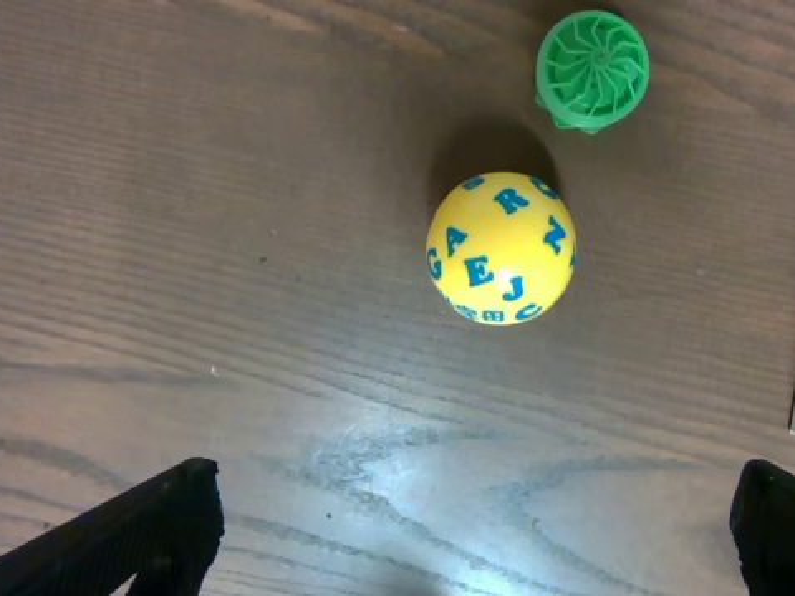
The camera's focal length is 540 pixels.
For the fingertips to be even with the ball, the arm must advance 4.9 inches.
To center on the green round toy, the arm must translate right.
For the fingers to line up with the ball, the hand should shift 0.5 inches to the right.
